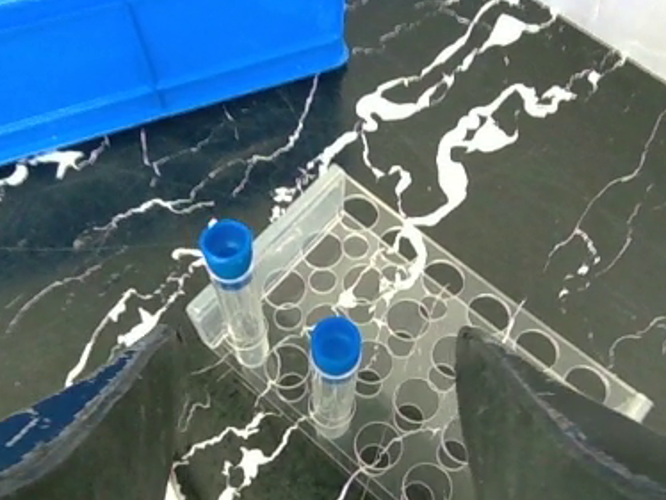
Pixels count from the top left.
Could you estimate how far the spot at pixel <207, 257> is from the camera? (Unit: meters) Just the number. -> 0.177
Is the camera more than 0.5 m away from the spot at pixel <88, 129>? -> nope
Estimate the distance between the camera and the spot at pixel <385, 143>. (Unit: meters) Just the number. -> 0.300
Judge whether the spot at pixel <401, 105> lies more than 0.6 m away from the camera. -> nope
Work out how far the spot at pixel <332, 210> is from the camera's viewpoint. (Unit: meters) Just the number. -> 0.278
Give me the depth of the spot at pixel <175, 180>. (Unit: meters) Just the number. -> 0.291
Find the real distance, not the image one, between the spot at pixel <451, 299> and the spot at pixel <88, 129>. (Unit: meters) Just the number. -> 0.165
